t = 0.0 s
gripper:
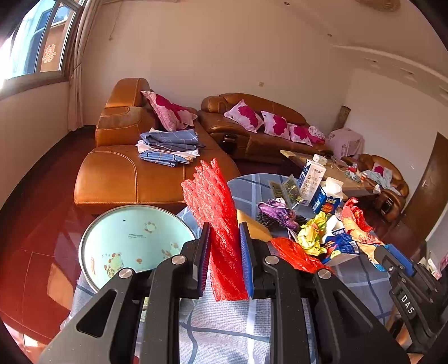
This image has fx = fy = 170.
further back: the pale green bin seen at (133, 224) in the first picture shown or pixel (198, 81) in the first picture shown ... pixel (198, 81) in the first picture shown
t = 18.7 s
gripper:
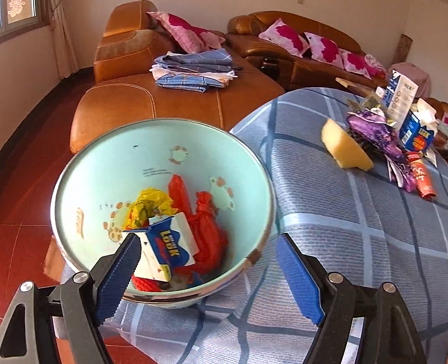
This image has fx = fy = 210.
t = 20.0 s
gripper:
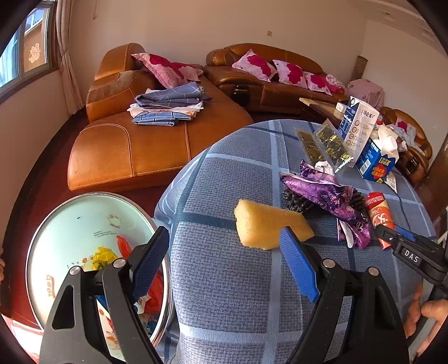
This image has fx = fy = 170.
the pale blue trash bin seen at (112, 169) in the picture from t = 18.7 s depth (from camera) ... 248 mm
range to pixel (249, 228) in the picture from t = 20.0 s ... 124 mm
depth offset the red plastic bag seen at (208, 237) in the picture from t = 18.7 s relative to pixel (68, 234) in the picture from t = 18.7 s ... 158 mm
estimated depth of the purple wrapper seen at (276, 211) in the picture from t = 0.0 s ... 339 mm
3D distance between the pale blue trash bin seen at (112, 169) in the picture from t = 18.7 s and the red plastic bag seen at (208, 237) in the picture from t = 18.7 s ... 166 mm
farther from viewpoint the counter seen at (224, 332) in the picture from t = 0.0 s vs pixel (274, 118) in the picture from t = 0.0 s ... pixel (274, 118) in the picture from t = 0.0 s
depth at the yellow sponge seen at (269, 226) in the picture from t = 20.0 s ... 130 mm
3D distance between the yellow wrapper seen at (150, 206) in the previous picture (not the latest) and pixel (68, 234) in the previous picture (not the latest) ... 150 mm
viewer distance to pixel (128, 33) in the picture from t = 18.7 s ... 877 mm
